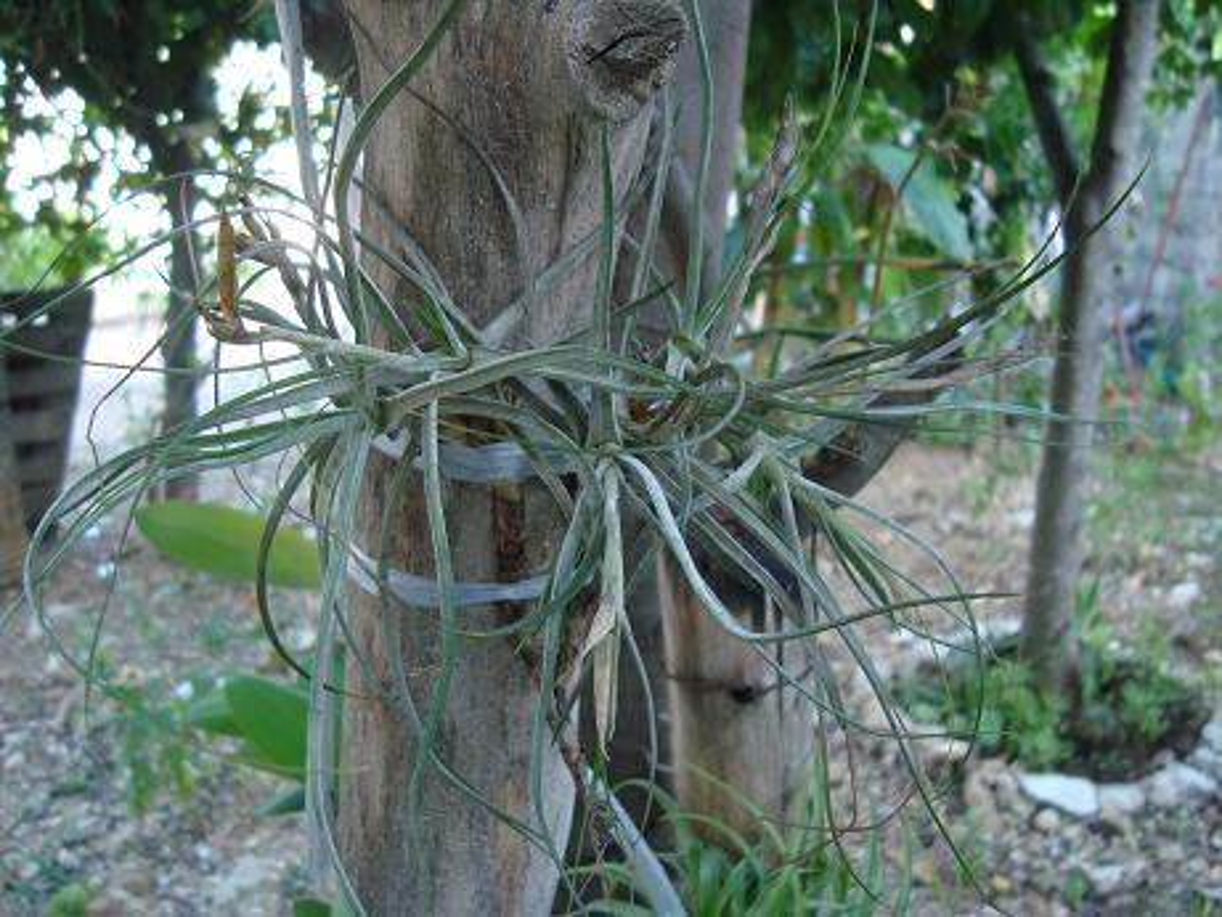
Q1. What distance is the white rock at (x=1064, y=793) from the camera at? Round it.
A1. Around 498 centimeters

Q2. Determine whether the point at (x=1186, y=706) or the point at (x=719, y=9) is closer to the camera.
A2. The point at (x=719, y=9)

Q3. Checking: how far is the point at (x=88, y=149) from my camera right now? Round it.
A3. Around 580 centimeters

Q4. Work out how far the point at (x=88, y=149) is from the white rock at (x=1064, y=793). Round it.
A4. Around 280 centimeters

